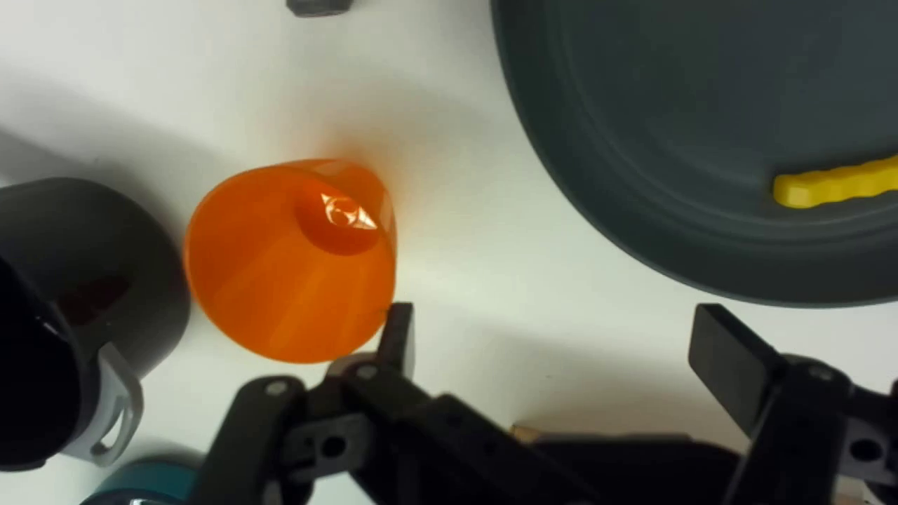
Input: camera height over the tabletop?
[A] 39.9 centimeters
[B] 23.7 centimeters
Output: B
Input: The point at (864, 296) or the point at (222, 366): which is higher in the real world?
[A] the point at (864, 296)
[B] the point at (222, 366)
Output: A
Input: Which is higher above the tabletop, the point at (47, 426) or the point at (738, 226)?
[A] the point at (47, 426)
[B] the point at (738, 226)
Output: A
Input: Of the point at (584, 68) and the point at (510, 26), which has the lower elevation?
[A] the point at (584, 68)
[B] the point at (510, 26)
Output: A
